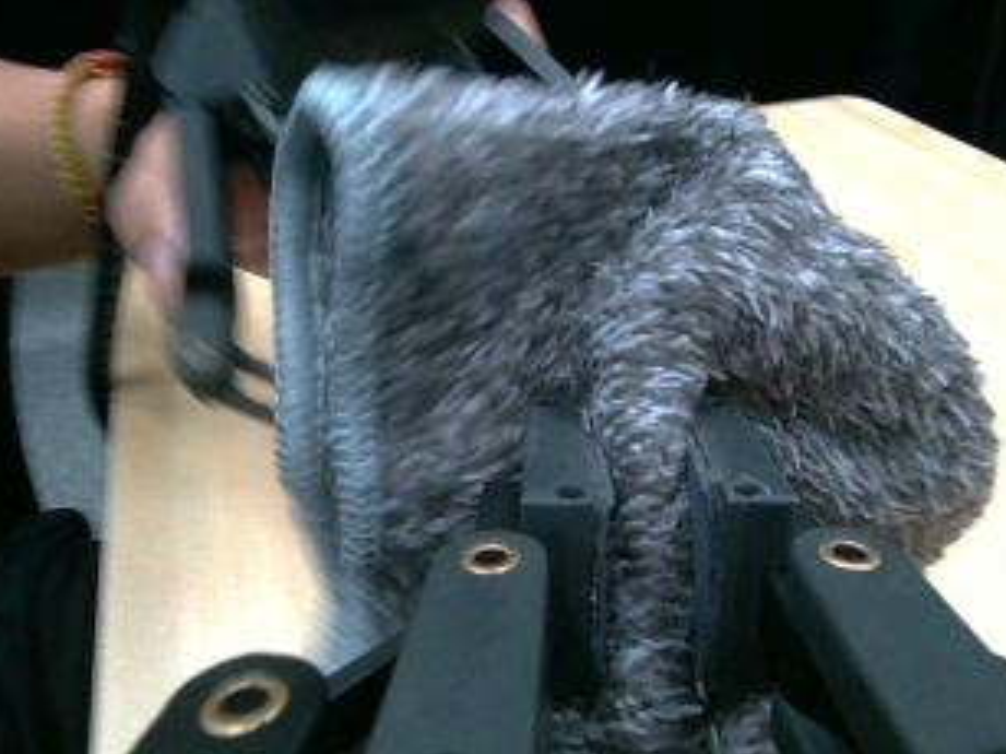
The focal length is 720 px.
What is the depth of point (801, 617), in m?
0.066
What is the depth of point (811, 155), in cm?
52.9
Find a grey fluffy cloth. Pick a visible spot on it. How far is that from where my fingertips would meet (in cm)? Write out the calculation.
Where the fingertips would meet: at (622, 431), depth: about 11.2 cm
Grey fluffy cloth: at (575, 240), depth: about 9.1 cm
Ahead = object depth - fingertip depth = 9.1 - 11.2 = -2.1 cm
Right of the fingertips: about -0.8 cm
Down from the fingertips: about -2.5 cm
Total distance = sqrt(ahead^2 + right^2 + down^2) = sqrt((-2.1)^2 + (-0.8)^2 + (-2.5)^2) = 3.4 cm
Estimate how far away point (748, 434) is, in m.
0.086
